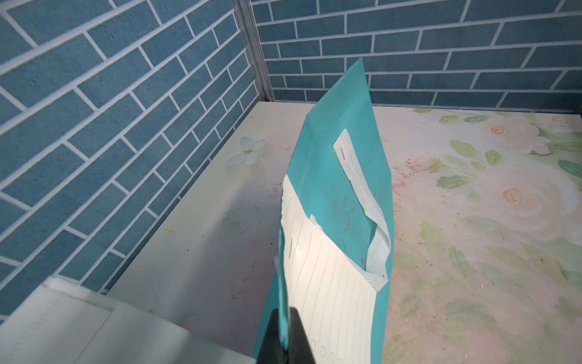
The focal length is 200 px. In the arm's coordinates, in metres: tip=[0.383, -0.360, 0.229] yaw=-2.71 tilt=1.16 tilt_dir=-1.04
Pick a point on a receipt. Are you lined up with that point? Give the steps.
Receipt: pixel (328, 283)
Spot straight below the gripper: (284, 310)
Offset right in the image ≈ 0.022 m
Offset up in the image ≈ 0.021 m
Image right, in the arm's axes = (cos(yaw), sin(yaw)) = (cos(-2.71), sin(-2.71)) = (-0.908, -0.418)
Image up, in the arm's axes = (-sin(yaw), cos(yaw)) = (0.418, -0.908)
Move = offset right × image right + offset up × image up = 0.022 × (-0.908, -0.418) + 0.021 × (0.418, -0.908) = (-0.011, -0.028) m
New position = tip + move = (0.383, -0.360) + (-0.011, -0.028) = (0.372, -0.388) m
Distance to move = √((-0.011)² + (-0.028)²) = 0.030 m
Lined up (within 0.02 m)? 0.030 ≥ 0.02, so no
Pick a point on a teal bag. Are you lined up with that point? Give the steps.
Teal bag: pixel (333, 176)
Spot straight below the gripper: (284, 310)
Offset right in the image ≈ 0.038 m
Offset up in the image ≈ 0.099 m
Image right, in the arm's axes = (cos(yaw), sin(yaw)) = (cos(-2.71), sin(-2.71)) = (-0.908, -0.418)
Image up, in the arm's axes = (-sin(yaw), cos(yaw)) = (0.418, -0.908)
Move = offset right × image right + offset up × image up = 0.038 × (-0.908, -0.418) + 0.099 × (0.418, -0.908) = (0.007, -0.106) m
New position = tip + move = (0.383, -0.360) + (0.007, -0.106) = (0.390, -0.466) m
Distance to move = √(0.007² + (-0.106)²) = 0.106 m
Lined up (within 0.02 m)? 0.106 ≥ 0.02, so no
